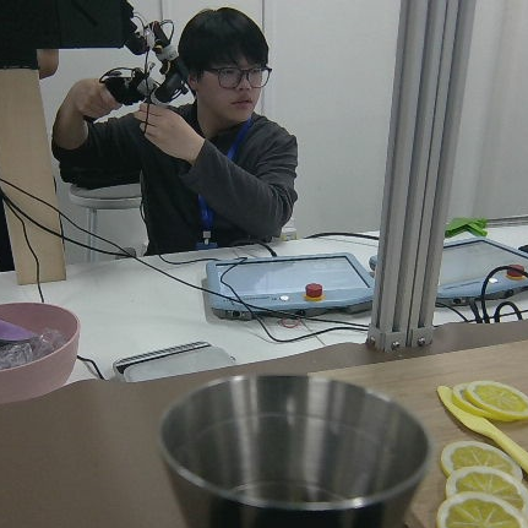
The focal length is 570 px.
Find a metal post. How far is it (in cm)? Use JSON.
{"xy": [433, 42], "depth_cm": 50.8}
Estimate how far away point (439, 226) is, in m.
0.58
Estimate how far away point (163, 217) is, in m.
1.43
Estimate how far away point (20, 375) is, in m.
0.62
